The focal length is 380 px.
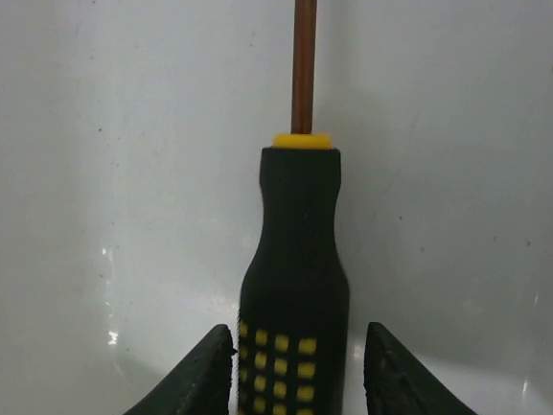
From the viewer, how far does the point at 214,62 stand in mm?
105

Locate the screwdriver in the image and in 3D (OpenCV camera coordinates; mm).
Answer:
(295, 284), at (4, 17, 84)

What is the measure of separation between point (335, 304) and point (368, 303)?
0.023 meters

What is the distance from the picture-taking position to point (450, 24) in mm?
86

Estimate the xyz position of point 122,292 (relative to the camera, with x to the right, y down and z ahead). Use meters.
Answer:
(-0.052, 0.029, 0.128)

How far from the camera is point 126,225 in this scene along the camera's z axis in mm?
123

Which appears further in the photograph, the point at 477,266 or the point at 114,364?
the point at 114,364

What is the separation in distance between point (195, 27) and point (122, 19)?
0.024 meters

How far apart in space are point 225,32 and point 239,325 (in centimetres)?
7.8

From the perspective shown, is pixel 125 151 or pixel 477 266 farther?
pixel 125 151

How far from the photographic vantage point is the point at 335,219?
0.103 meters

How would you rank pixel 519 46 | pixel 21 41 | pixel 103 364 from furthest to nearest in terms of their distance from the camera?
pixel 103 364 → pixel 21 41 → pixel 519 46

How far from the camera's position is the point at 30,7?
0.341 feet

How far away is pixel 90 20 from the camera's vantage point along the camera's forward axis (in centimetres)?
11.2

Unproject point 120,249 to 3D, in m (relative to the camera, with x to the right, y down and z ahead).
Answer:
(-0.051, 0.014, 0.125)

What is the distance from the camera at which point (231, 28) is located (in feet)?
0.336

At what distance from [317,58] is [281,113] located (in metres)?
0.017

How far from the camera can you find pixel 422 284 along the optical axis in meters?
0.098
